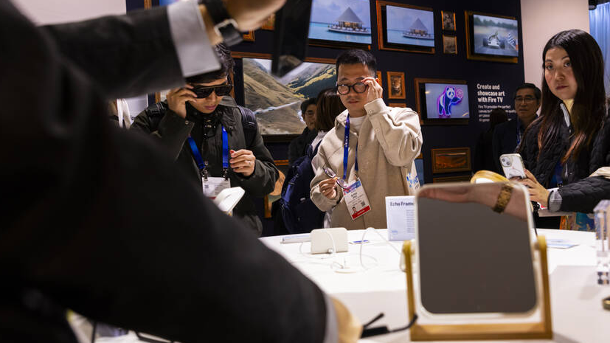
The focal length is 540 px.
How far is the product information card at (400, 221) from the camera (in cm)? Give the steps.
Edge pixels: (400, 196), (401, 241)
Actual size ≈ 17.7 cm
Size in the image = √((401 - 400)² + (241 - 196)²) = 45 px
Distance = focal length × actual size / size in the image = 540 × 17.7 / 45 = 212.4 cm
